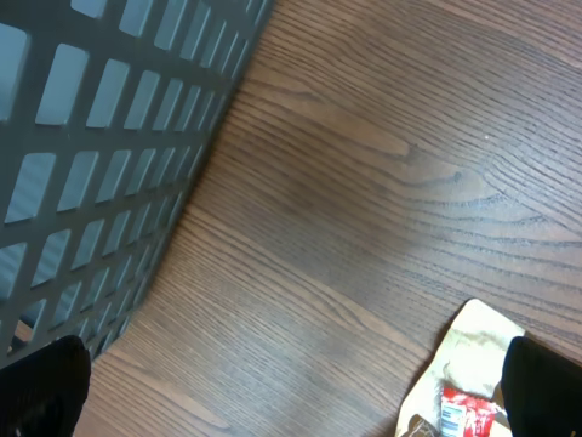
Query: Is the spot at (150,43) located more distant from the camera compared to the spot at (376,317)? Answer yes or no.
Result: no
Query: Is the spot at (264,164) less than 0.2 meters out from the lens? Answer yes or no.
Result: no
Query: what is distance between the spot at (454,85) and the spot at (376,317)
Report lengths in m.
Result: 0.18 meters
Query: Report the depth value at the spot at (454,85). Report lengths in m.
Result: 0.27 meters
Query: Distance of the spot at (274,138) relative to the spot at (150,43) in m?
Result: 0.15 meters
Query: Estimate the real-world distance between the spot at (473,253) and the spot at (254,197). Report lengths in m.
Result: 0.17 meters
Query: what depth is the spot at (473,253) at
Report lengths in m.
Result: 0.28 meters
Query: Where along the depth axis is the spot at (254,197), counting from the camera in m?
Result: 0.31 meters
